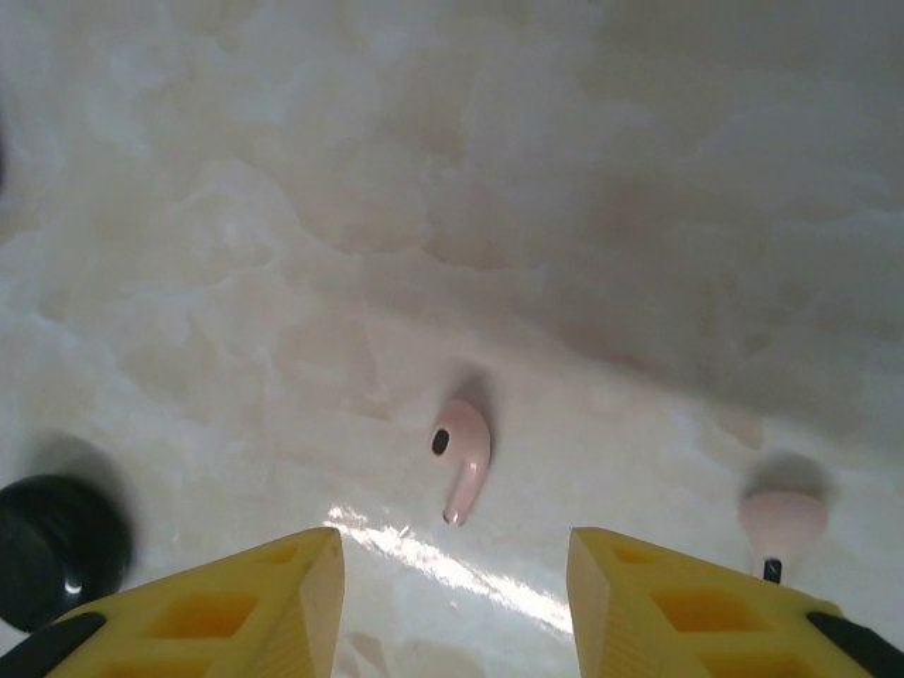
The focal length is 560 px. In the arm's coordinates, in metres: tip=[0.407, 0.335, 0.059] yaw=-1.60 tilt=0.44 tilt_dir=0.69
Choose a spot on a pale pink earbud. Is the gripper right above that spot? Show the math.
Pale pink earbud: pixel (459, 438)
Spot straight below the gripper: (509, 466)
Gap right in the image ≈ -0.009 m
Gap up in the image ≈ 0.010 m
Image right, in the arm's axes = (cos(yaw), sin(yaw)) = (cos(-1.60), sin(-1.60)) = (-0.029, -1.000)
Image up, in the arm's axes = (-sin(yaw), cos(yaw)) = (1.000, -0.029)
Move = gap right * image right + gap up * image up = -0.009 * (-0.029, -1.000) + 0.010 * (1.000, -0.029) = (0.010, 0.009) m
Goal = tip + move = (0.407, 0.335) + (0.010, 0.009) = (0.417, 0.344) m
Distance to move = sqrt(0.010^2 + 0.009^2) = 0.013 m
Lined up (within 0.02 m)? 0.013 < 0.02, so yes
